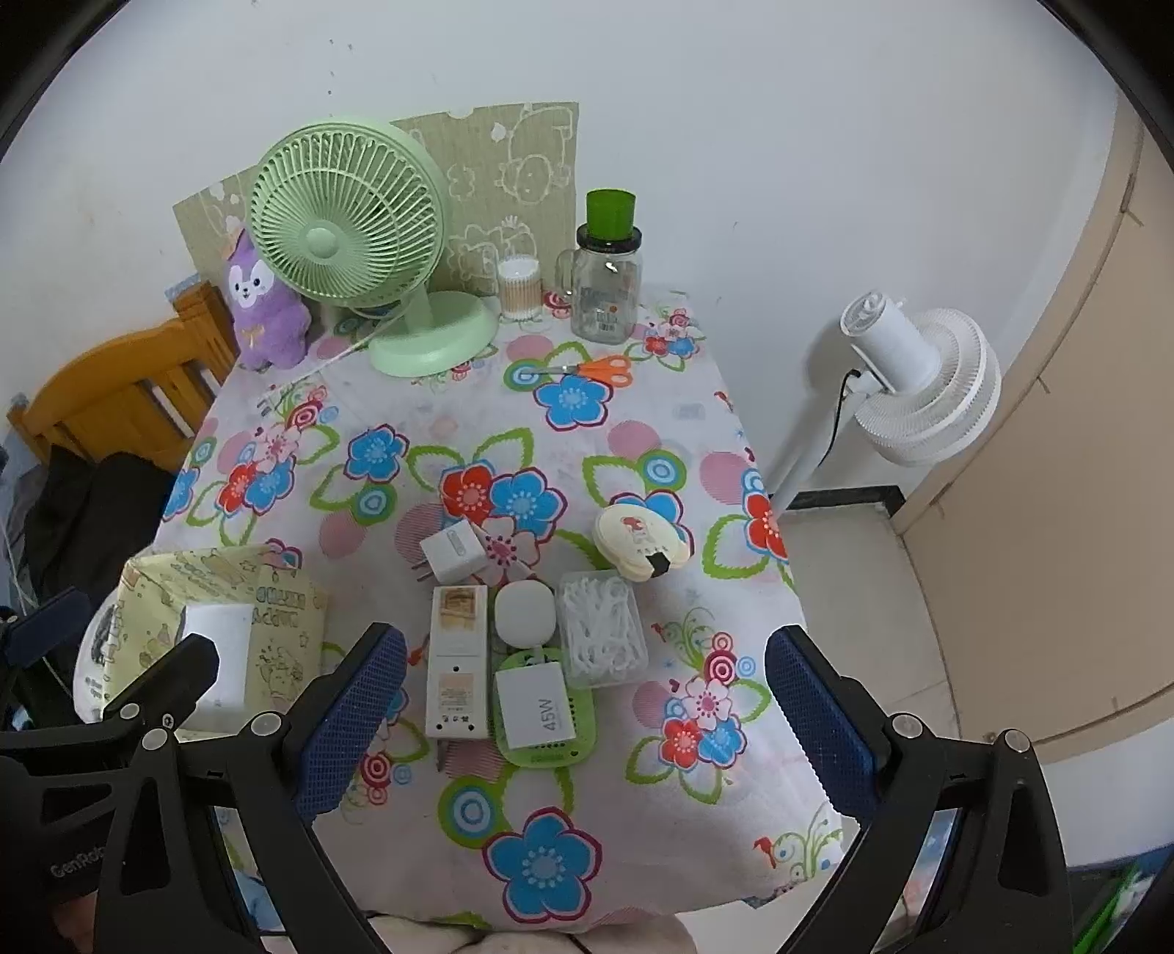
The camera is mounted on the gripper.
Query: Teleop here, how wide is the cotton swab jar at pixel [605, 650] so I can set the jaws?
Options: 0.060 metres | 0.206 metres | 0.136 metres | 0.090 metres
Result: 0.060 metres
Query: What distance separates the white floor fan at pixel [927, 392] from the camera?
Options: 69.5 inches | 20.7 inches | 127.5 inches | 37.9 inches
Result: 20.7 inches
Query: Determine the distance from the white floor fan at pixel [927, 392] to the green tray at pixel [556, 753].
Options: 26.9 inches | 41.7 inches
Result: 26.9 inches
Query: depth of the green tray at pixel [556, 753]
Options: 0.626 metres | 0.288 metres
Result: 0.288 metres
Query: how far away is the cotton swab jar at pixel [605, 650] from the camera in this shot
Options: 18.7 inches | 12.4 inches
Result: 12.4 inches
